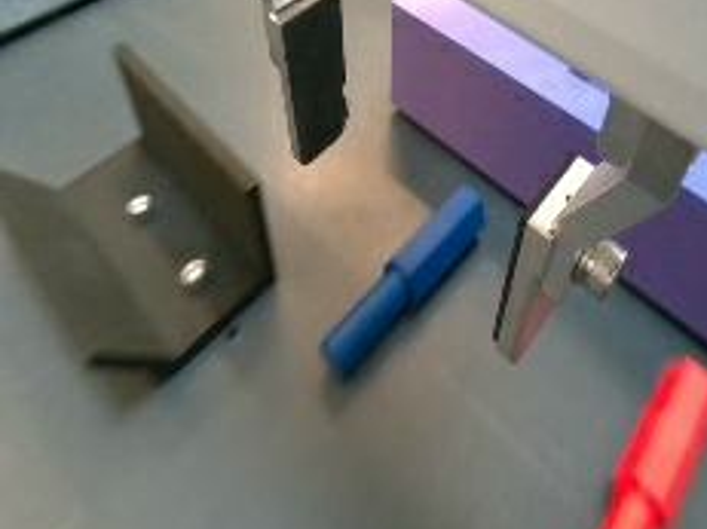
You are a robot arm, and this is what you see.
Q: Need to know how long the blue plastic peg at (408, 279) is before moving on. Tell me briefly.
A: Maybe 3.9 in.
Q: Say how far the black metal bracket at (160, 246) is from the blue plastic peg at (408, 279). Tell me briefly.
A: 5.1 in or so.
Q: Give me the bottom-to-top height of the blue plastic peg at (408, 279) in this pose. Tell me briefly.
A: It stands 0.8 in high.
